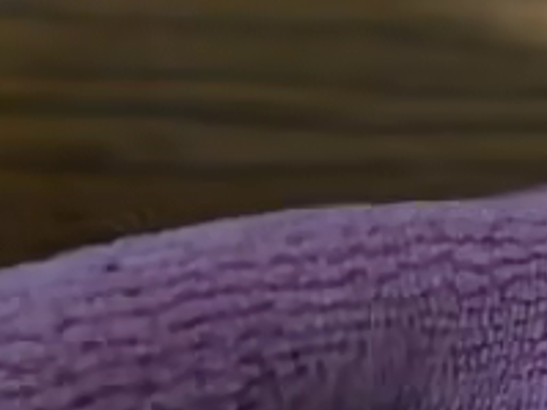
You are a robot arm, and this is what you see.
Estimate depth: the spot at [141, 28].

About 4.2 inches.

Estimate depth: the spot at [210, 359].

About 3.7 inches.

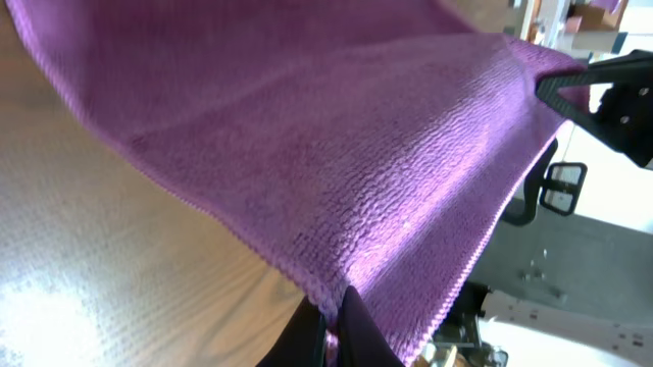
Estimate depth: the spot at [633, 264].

About 104.7 inches.

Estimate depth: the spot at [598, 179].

About 110.1 inches.

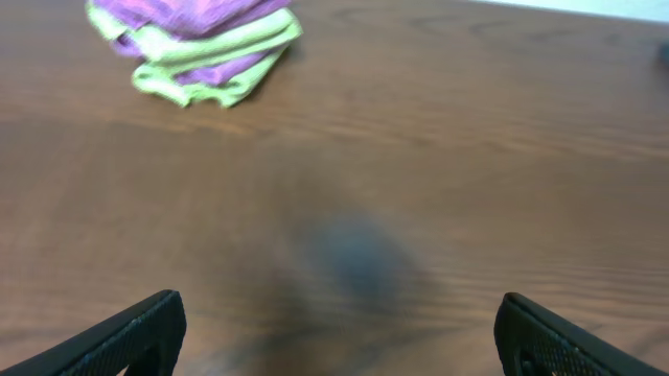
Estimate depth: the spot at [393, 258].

About 11.0 inches.

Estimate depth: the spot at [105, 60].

About 14.7 inches.

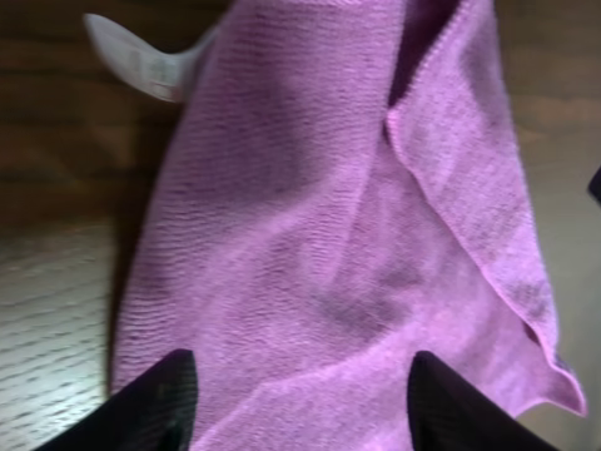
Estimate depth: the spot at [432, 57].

About 6.1 inches.

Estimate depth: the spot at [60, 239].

About 4.5 inches.

